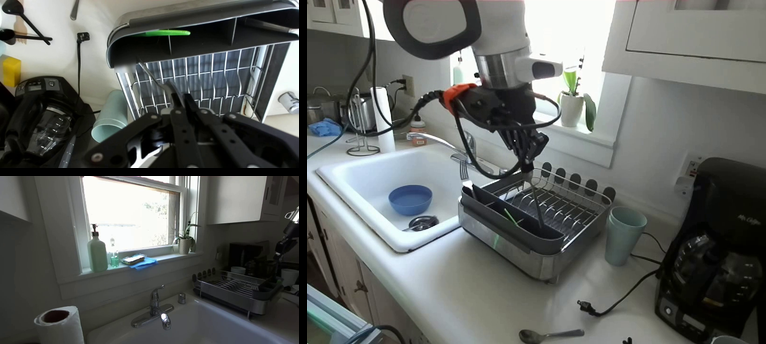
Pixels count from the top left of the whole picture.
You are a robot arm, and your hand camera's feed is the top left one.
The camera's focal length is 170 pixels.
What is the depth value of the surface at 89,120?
I'd estimate 555 millimetres.
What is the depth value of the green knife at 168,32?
I'd estimate 247 millimetres.
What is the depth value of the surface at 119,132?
I'd estimate 104 millimetres.
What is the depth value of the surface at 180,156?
I'd estimate 76 millimetres.
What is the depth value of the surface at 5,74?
I'd estimate 463 millimetres.
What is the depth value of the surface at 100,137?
I'd estimate 445 millimetres.
